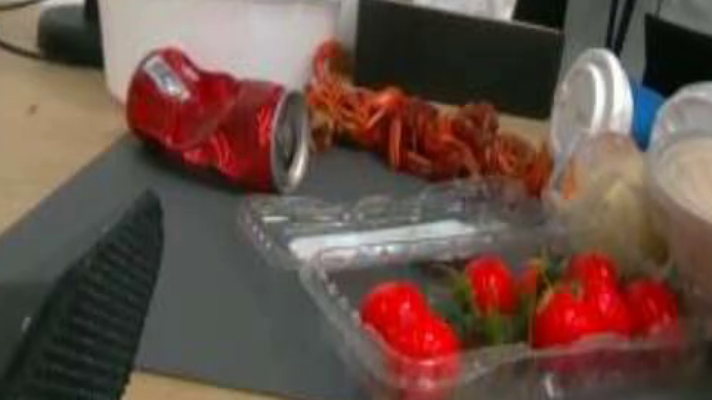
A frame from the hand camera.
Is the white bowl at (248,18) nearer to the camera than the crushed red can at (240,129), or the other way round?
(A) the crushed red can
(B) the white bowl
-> (A) the crushed red can
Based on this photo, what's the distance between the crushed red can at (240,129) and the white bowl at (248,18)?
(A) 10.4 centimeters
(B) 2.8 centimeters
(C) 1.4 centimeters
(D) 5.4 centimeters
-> (A) 10.4 centimeters
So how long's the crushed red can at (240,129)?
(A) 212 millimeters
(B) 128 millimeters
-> (B) 128 millimeters
